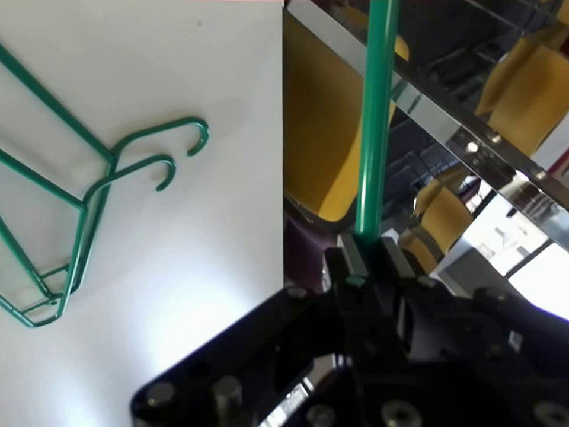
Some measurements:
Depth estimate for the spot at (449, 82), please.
~8.6 feet
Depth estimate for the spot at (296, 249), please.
~4.6 feet
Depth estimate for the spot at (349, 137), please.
~2.6 feet
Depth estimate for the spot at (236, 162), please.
~1.9 feet
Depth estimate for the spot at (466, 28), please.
~7.6 feet
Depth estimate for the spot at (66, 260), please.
~1.7 feet
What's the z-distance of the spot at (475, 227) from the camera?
~9.1 feet
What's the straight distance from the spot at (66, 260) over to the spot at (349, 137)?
~1.7 feet
